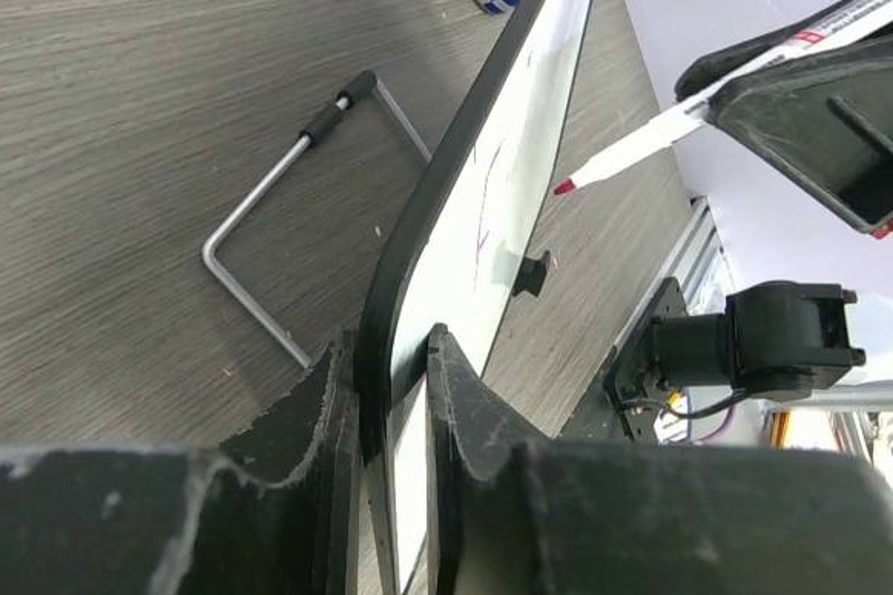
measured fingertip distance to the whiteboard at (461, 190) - 0.042 meters.
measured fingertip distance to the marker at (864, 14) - 0.169 meters.
